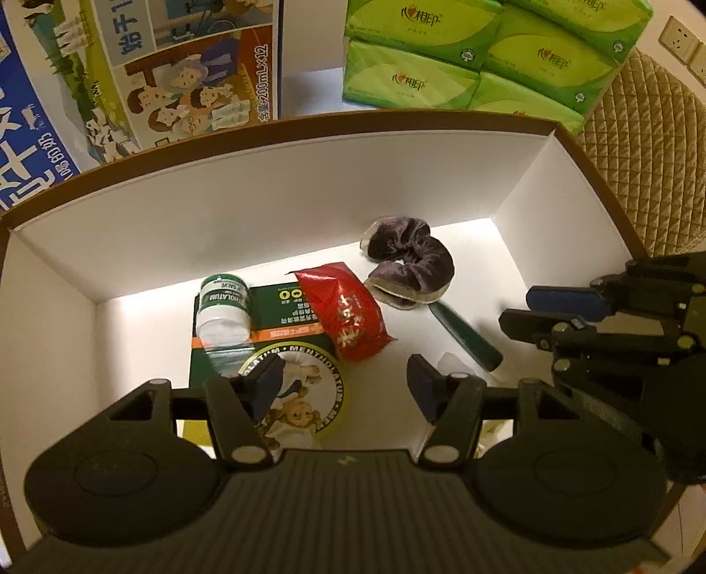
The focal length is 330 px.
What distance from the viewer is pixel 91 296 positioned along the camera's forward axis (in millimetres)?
183

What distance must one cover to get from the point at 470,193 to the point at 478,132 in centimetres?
6.3

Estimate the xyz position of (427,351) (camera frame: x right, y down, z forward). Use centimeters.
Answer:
(5.5, 4.8, 21.3)

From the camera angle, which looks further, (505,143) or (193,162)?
(505,143)

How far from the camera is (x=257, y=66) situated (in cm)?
20.7

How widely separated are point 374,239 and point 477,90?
0.206 m

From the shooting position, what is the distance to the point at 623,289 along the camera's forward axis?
120mm

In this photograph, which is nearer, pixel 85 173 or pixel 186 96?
pixel 85 173

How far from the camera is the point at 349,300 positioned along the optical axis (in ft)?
0.606

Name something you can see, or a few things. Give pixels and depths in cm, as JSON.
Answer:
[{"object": "white box", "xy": [309, 177], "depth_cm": 16.3}, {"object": "purple scrunchie", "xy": [413, 258], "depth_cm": 20.2}]

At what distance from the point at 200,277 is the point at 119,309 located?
68 millimetres

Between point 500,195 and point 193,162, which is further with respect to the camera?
point 500,195

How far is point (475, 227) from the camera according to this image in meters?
0.262

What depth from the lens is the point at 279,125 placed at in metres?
0.129

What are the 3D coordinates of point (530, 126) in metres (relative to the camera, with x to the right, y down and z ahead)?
(0.116, -0.097, 0.167)

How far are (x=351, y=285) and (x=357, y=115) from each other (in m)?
0.096

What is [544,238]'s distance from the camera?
215 millimetres

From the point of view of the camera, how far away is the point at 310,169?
158 mm
